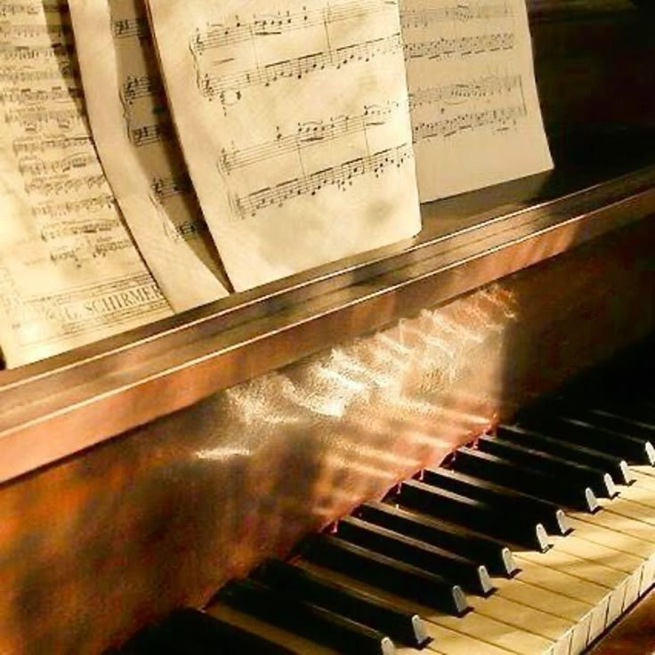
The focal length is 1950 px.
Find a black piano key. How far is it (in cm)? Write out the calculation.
Location: (345, 602)
Endpoints: (260, 567), (427, 636)
Size in pixels = sqrt((427 - 260)^2 + (636 - 567)^2) = 181 px
True size ≈ 8.5 cm
Distance from the camera = focal length * true size / size in pixels = 1950 * 8.5 / 181 = 91.6 cm
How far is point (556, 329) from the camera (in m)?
1.181
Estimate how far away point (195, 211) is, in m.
0.919
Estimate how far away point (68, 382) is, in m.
0.819
